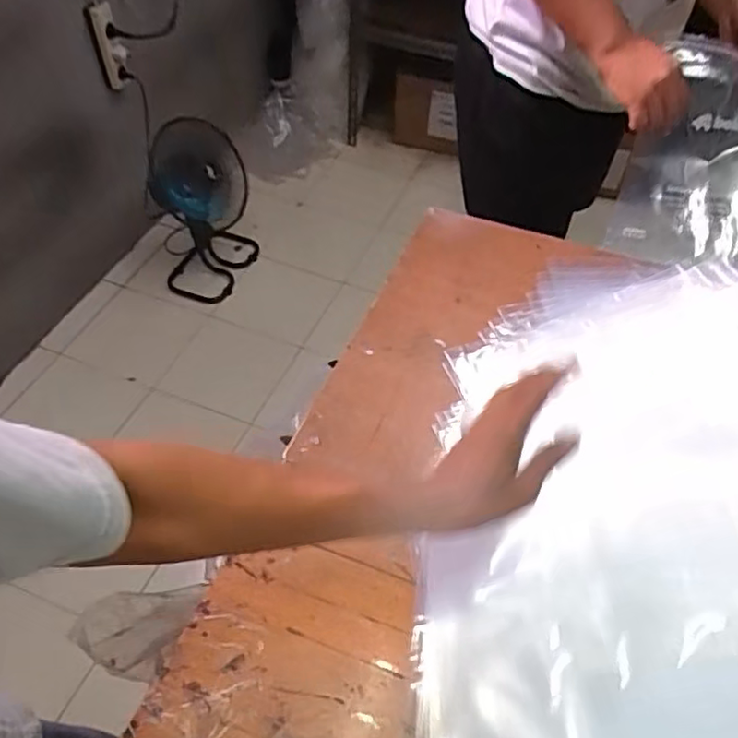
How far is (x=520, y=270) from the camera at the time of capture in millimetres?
829

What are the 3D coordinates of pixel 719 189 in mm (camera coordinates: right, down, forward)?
(563, -279, 1052)

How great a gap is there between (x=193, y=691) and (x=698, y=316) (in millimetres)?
683

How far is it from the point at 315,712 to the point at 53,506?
31.5 centimetres

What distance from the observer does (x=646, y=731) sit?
1.588ft

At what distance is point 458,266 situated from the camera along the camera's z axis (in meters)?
0.830

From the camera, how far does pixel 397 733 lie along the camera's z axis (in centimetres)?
48.5

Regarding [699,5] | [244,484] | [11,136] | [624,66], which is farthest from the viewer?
[11,136]

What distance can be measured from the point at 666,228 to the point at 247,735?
0.991 m

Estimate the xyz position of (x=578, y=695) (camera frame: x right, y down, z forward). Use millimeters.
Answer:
(181, 281, 505)

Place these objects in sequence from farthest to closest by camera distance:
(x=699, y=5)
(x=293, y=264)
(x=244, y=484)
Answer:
(x=293, y=264) > (x=699, y=5) > (x=244, y=484)

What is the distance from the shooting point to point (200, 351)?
1.741 meters

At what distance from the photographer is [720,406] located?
0.655 metres

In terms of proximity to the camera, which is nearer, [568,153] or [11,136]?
[568,153]

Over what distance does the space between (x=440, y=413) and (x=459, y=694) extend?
287 millimetres

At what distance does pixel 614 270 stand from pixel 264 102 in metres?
1.729

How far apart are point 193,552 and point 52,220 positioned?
1.652 metres

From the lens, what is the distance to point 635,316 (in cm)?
76.8

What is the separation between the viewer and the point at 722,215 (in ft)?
3.456

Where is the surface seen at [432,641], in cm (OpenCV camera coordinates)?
(5.7, 24.5, 53.4)

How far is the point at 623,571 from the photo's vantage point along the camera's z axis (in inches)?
22.11

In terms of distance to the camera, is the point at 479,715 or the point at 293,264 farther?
the point at 293,264

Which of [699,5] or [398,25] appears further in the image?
[398,25]
